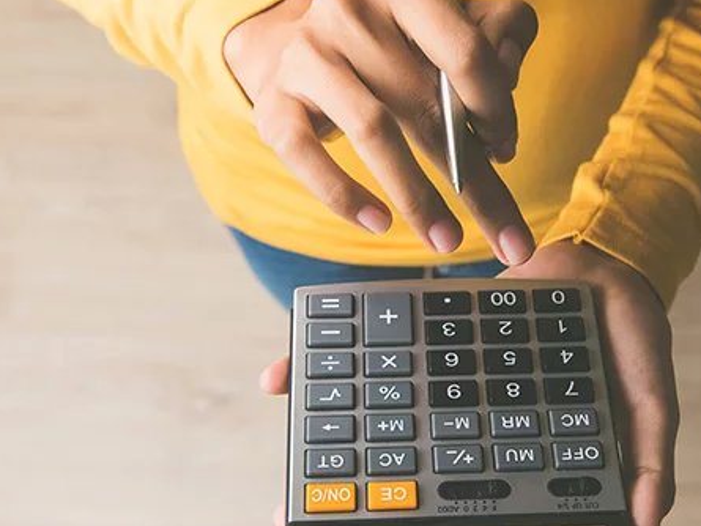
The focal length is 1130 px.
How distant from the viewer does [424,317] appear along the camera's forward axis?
48cm

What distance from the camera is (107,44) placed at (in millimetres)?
1155

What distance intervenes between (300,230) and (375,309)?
0.40 ft

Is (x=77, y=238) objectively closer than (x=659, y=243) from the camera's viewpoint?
No

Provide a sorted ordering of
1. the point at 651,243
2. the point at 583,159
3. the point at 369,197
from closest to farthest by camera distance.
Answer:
the point at 369,197
the point at 651,243
the point at 583,159

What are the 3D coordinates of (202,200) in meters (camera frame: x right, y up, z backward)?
(-0.14, 0.06, -1.09)

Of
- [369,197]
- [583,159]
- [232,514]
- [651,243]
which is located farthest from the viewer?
[232,514]

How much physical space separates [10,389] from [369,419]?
0.62m

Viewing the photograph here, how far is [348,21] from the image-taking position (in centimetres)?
38

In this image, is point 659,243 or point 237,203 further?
point 237,203

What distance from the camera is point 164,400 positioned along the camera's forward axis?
3.22ft

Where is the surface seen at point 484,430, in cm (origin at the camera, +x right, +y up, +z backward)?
(5, -7, -45)

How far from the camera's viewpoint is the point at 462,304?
478 mm

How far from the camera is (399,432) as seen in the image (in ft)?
1.47

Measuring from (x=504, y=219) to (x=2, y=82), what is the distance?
89cm

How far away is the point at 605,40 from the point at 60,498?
0.63m

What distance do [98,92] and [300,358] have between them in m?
0.76

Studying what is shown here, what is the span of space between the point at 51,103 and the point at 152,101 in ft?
0.33

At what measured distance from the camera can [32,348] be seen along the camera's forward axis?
3.33ft

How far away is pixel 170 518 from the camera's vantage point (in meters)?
0.92

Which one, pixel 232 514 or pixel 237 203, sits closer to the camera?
pixel 237 203

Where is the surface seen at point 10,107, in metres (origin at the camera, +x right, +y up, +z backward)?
(-0.34, 0.15, -1.17)

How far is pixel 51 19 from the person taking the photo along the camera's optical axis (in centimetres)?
122
